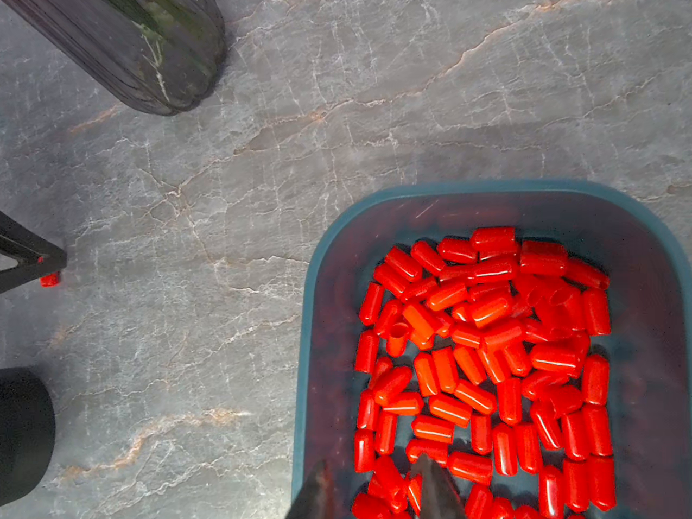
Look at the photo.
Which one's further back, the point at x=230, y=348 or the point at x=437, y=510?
point at x=230, y=348
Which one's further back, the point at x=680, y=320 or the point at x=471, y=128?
point at x=471, y=128
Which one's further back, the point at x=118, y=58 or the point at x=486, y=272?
point at x=118, y=58
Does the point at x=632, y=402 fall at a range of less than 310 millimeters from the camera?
yes
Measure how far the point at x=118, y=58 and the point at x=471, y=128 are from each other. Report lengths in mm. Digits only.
235
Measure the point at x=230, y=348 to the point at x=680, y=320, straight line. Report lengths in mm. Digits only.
251
